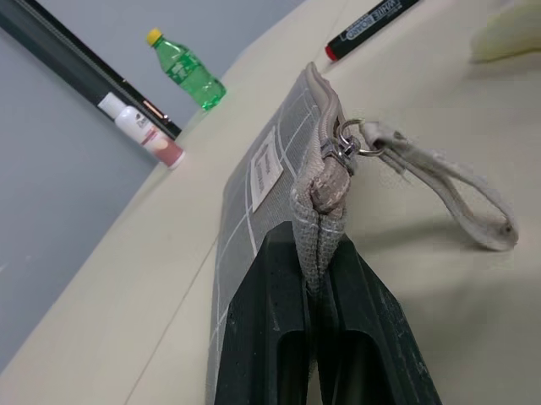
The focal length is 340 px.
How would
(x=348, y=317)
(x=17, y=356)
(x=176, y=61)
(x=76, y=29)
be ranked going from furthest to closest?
(x=76, y=29) → (x=176, y=61) → (x=17, y=356) → (x=348, y=317)

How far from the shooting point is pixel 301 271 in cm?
6.8

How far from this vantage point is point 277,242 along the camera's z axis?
0.07 meters

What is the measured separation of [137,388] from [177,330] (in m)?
0.04

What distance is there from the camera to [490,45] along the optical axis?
170 millimetres

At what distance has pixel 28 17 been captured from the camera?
71.9 cm

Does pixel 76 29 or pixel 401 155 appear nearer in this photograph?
pixel 401 155

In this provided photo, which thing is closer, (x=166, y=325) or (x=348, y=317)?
(x=348, y=317)

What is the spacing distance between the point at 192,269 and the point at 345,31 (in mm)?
259

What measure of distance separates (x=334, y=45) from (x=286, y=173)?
232 millimetres

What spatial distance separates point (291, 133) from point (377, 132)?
76 millimetres

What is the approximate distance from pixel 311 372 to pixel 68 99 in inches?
38.63

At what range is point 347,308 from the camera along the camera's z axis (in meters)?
0.06

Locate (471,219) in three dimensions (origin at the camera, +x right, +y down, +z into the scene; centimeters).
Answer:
(6.2, 0.5, 10.2)

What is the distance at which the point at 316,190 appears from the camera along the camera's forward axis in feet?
0.22

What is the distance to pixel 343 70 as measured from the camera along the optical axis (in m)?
0.30

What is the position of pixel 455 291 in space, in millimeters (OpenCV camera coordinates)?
(58, 28, 105)

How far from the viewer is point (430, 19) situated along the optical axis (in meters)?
0.25

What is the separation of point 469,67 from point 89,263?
0.55 meters

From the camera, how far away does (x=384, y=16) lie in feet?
0.97

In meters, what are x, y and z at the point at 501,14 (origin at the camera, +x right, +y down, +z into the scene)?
(0.126, -0.105, 0.180)

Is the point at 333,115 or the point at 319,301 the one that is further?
the point at 333,115

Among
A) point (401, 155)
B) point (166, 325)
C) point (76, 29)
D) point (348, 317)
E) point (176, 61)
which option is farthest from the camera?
point (76, 29)
